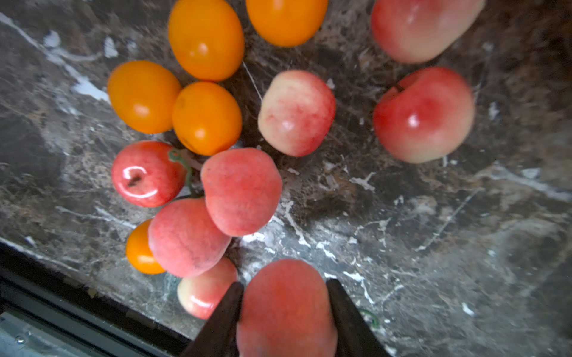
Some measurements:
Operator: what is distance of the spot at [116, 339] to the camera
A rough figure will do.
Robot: Around 197 millimetres.
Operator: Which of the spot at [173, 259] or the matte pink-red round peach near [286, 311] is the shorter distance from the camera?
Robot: The matte pink-red round peach near [286, 311].
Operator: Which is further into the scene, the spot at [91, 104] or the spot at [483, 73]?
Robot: The spot at [91, 104].
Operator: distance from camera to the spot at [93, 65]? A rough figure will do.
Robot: Around 121 millimetres.
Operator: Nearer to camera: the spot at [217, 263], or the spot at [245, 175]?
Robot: The spot at [245, 175].
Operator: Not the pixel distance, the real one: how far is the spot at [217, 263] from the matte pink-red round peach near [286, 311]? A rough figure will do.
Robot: Around 74 millimetres.
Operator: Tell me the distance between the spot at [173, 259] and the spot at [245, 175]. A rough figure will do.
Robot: Around 56 millimetres.
